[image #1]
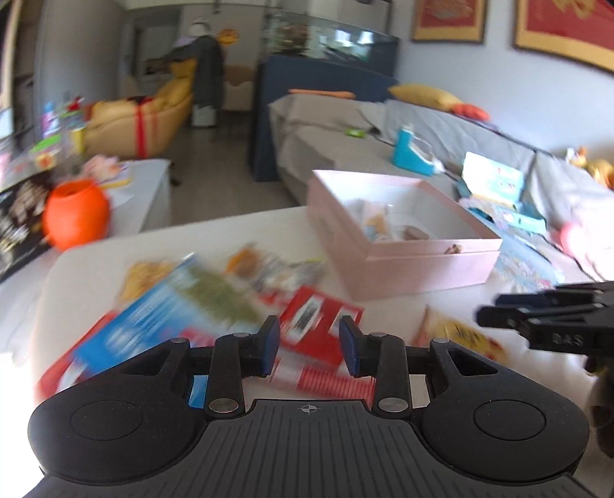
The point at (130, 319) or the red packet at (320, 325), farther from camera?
The red packet at (320, 325).
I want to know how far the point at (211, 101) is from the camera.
155.1 cm.
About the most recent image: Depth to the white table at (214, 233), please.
35.0 cm.
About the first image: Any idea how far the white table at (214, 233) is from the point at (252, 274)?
11.0 cm.
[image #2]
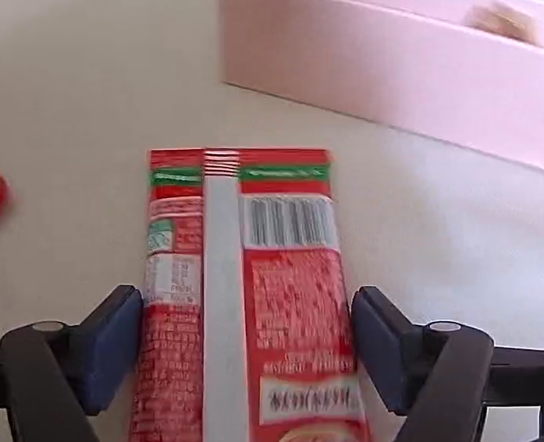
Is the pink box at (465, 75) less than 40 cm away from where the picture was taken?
Yes.
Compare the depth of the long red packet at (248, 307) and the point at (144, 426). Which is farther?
The long red packet at (248, 307).
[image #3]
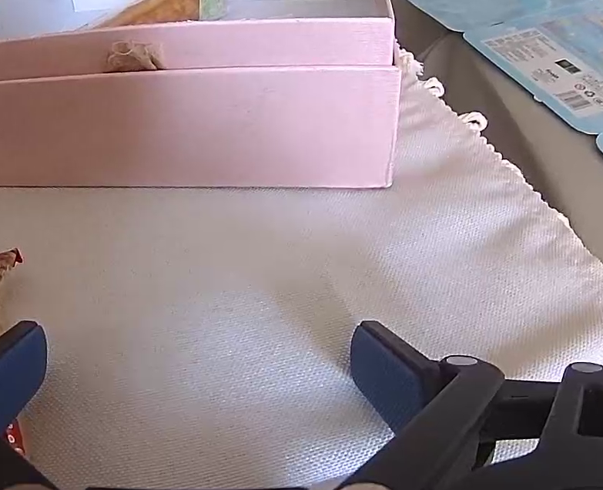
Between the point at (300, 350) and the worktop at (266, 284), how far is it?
2.8 cm.
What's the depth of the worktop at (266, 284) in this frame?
18.4 cm.
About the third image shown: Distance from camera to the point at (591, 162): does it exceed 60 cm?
No.
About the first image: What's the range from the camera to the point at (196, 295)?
20.0 cm.
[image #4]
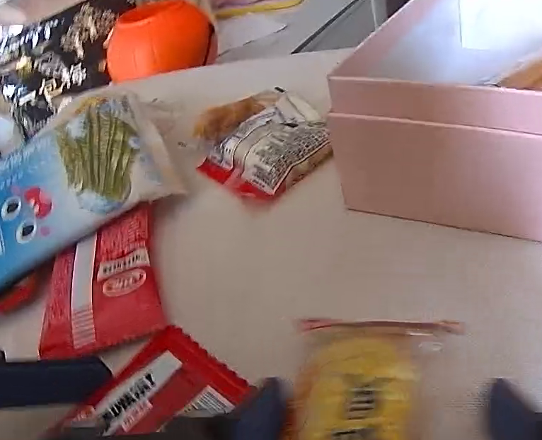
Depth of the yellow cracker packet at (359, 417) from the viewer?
13.9 cm.
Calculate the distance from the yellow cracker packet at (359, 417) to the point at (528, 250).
10.7 cm.
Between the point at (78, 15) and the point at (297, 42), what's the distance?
34.2 cm.
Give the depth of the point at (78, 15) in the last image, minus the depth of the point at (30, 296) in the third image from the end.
54.5 cm.
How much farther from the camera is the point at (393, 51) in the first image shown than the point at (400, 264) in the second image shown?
153.9 cm.
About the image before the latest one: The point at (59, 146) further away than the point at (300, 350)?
Yes.
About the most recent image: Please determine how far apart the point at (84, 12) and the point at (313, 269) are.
67.0 cm.
